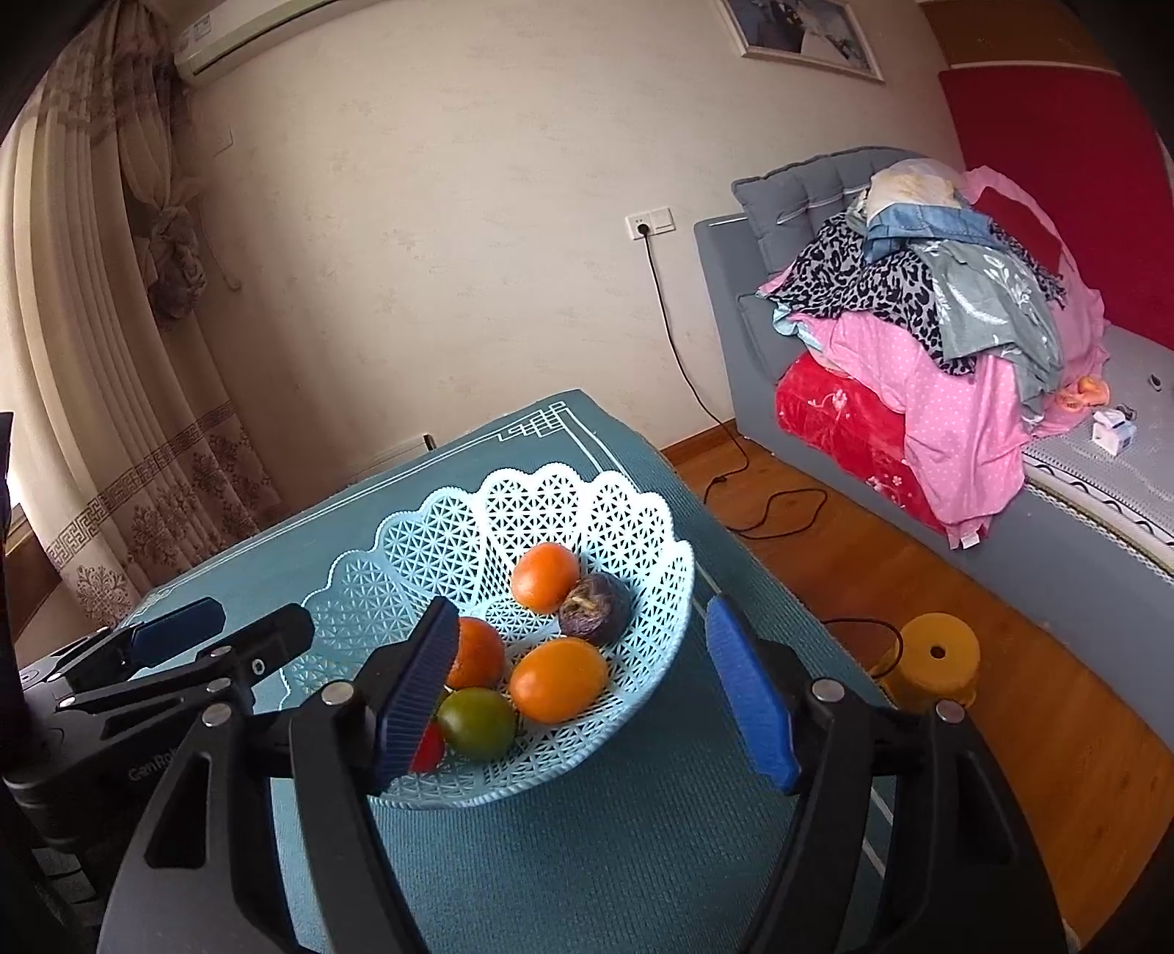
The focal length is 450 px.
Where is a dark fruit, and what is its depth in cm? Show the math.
Pixel: (596, 607)
Edge pixels: (566, 598), (630, 617)
Apparent size = √((630 - 566)² + (617 - 598)²) = 67 px
Physical size ≈ 3.2 cm
Depth = focal length · physical size / apparent size = 450 · 3.2 / 67 = 21.5 cm
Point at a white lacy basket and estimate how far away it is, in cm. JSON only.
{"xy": [458, 548], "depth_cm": 29.0}
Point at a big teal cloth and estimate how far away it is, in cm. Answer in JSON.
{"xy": [654, 846], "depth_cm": 13.1}
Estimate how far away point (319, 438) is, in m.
1.339
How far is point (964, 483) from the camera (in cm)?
75.0
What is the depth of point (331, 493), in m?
1.422
